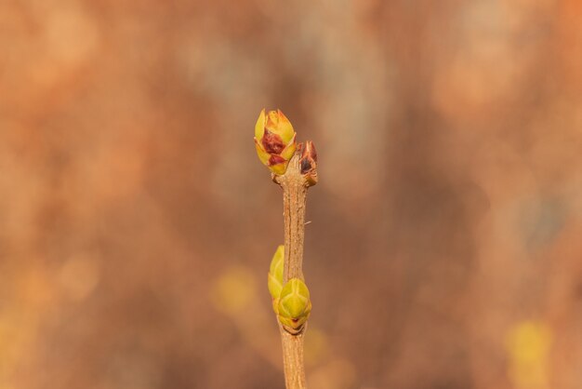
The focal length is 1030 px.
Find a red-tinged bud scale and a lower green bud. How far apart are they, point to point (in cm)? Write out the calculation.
Red-tinged bud scale: at (274, 140), depth ≈ 17.7 cm
Lower green bud: at (294, 305), depth ≈ 17.8 cm
Gap across the image ≈ 2.9 cm
Depth gap = 17.8 − 17.7 = 0.1 cm
Straight-line distance = √(gap across the image² + depth gap²) = √(2.9² + 0.1²) = 2.9 cm
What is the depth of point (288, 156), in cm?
17.7
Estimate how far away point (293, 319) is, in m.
0.179
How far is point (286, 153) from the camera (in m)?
0.177
